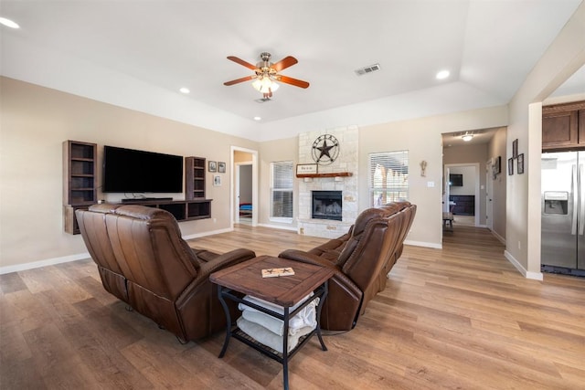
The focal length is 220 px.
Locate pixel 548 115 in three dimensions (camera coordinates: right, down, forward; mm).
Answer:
(3689, -1144, 3225)

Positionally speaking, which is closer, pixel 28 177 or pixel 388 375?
pixel 388 375

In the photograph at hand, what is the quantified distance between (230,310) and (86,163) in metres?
3.87

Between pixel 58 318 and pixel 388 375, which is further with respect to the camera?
pixel 58 318

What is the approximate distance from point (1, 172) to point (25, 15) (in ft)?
6.63

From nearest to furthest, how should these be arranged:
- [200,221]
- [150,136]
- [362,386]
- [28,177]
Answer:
[362,386] → [28,177] → [150,136] → [200,221]

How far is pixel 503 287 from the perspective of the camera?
8.89 feet

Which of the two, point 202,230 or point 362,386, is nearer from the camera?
point 362,386

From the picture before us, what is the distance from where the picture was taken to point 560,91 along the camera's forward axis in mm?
3023

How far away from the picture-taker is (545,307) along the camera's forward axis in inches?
88.7

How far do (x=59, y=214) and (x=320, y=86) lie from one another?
4.94 m

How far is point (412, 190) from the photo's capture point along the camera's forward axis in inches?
190

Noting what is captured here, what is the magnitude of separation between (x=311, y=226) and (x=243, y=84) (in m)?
3.63

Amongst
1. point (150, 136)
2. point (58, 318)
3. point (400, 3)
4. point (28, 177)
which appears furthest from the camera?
point (150, 136)

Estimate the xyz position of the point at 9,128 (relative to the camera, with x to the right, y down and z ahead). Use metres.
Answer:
(-3.91, -0.92, 3.09)

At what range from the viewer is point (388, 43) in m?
3.05

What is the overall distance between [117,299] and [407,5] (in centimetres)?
445

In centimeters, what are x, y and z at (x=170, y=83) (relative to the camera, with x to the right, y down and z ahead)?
(-233, -213, 427)

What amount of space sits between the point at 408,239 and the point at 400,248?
1861mm

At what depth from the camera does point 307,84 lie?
326 centimetres

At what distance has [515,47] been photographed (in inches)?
104

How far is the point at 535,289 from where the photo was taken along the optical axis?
264 centimetres

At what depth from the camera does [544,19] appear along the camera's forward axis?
2.20 meters
